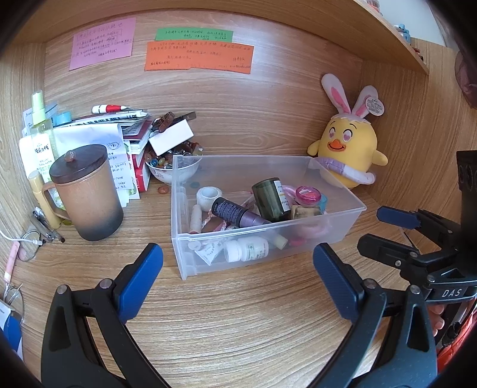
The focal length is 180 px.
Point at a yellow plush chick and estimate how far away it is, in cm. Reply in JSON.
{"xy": [346, 150], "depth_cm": 33.4}
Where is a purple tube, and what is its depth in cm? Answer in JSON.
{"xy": [231, 212], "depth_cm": 22.3}
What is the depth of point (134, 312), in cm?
6.1
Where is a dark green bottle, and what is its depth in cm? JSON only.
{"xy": [270, 198], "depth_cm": 23.1}
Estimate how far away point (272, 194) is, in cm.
23.1
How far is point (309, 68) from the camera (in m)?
0.33
